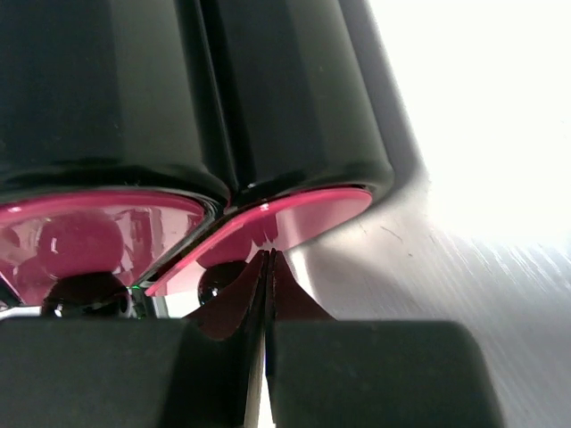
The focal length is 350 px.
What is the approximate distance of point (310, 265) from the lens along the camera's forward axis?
16.7 cm

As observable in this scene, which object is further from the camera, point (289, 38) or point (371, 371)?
point (289, 38)

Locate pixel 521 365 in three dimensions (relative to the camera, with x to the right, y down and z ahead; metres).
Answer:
(0.063, 0.039, 0.093)

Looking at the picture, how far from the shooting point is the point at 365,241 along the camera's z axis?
0.136 metres

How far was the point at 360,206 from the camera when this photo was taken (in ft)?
0.376

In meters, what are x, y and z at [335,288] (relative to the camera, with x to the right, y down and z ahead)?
(0.022, 0.030, 0.154)

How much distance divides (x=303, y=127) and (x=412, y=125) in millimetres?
46

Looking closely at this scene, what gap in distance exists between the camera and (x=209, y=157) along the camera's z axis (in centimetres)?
7.6

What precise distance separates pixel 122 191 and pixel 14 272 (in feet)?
0.220

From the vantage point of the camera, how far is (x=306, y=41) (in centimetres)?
9.6

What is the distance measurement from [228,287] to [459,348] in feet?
0.247

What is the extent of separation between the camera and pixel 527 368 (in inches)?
3.60

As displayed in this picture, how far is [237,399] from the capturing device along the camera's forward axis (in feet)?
0.206

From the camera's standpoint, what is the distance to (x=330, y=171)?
9.0 centimetres

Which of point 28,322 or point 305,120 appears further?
point 305,120

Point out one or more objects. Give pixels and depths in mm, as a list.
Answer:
- knob (213, 283): 157 mm

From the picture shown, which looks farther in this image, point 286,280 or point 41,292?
point 41,292

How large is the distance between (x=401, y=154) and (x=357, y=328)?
0.098 metres
